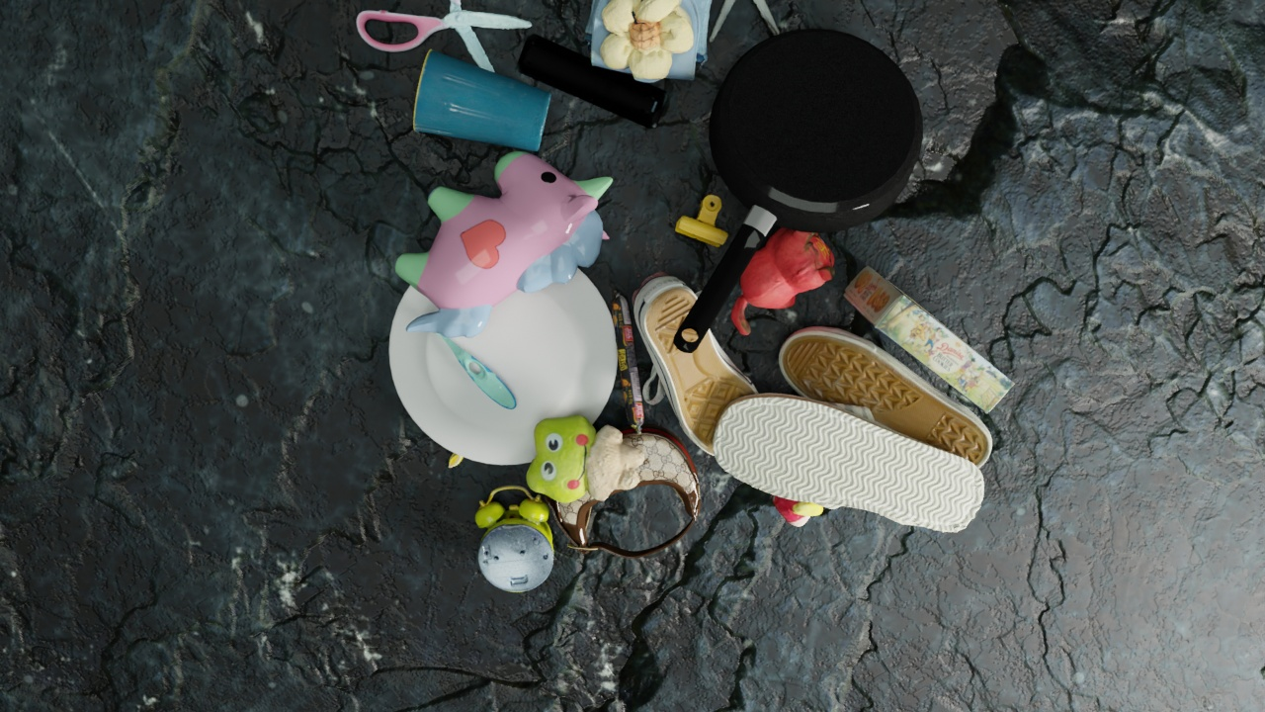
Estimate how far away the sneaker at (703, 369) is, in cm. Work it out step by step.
Edges: (654, 274), (710, 453)
Real size across the view ≈ 19.5 cm
Size in the image = √((710 − 654)² + (453 − 274)²) = 188 px
Focal length ≈ 910 px
Distance from the camera = focal length × real size / size in the image = 910 × 19.5 / 188 = 94.4 cm
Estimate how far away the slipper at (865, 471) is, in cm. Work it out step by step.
Edges: (715, 428), (982, 501)
Real size across the view ≈ 28.1 cm
Size in the image = √((982 − 715)² + (501 − 428)²) = 277 px
Distance from the camera = focal length × real size / size in the image = 910 × 28.1 / 277 = 92.3 cm
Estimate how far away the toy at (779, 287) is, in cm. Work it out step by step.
Edges: (730, 317), (831, 250)
Real size across the view ≈ 12.2 cm
Size in the image = √((831 − 730)² + (317 − 250)²) = 121 px
Distance from the camera = focal length × real size / size in the image = 910 × 12.2 / 121 = 91.8 cm
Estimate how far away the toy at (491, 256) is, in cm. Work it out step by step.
Edges: (418, 291), (611, 177)
Real size across the view ≈ 22.0 cm
Size in the image = √((611 − 418)² + (291 − 177)²) = 224 px
Distance from the camera = focal length × real size / size in the image = 910 × 22.0 / 224 = 89.4 cm
